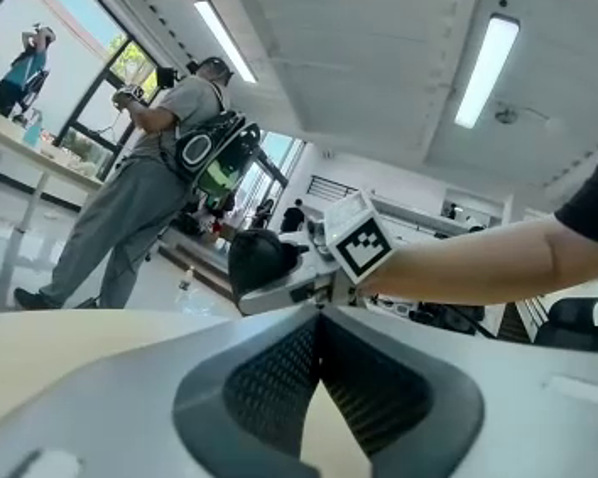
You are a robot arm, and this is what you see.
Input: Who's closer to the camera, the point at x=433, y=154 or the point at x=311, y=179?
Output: the point at x=433, y=154
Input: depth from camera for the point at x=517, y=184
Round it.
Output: 290 cm
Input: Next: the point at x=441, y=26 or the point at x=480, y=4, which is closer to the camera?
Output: the point at x=480, y=4
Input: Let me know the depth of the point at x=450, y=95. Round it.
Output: 206 cm
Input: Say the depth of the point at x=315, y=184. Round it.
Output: 587 cm
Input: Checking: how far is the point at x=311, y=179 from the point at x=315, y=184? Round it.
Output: 16 cm
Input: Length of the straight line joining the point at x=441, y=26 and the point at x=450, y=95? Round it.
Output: 84 cm
